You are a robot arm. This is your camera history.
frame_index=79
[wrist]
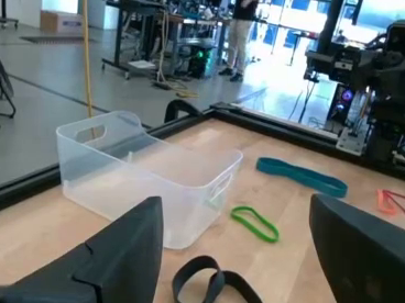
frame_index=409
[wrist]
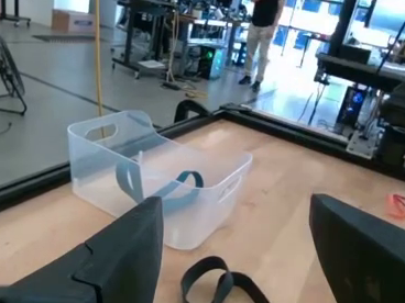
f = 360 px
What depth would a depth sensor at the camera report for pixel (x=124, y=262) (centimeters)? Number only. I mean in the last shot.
7.0

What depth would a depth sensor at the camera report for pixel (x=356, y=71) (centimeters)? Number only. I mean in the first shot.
53.4

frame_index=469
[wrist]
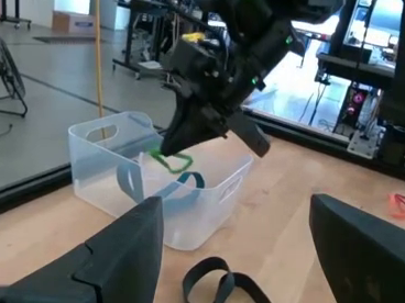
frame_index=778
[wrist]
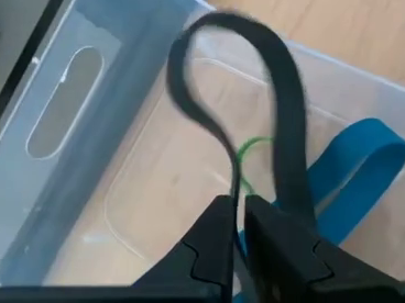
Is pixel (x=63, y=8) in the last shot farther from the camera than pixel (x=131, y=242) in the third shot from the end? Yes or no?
Yes

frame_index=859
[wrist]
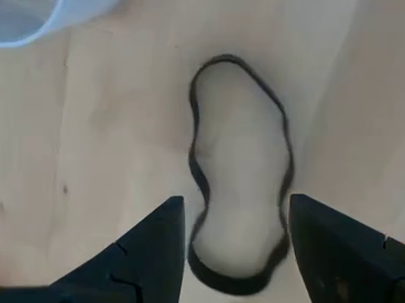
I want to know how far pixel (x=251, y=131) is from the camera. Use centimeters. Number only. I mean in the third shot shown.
36.0

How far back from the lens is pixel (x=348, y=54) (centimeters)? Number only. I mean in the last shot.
17.6

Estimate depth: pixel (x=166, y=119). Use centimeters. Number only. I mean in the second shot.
322.7

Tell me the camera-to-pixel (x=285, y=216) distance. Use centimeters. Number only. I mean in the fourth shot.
8.8

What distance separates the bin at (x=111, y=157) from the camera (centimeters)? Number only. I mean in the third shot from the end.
36.4

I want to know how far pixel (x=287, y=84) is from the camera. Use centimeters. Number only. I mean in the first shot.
482.5

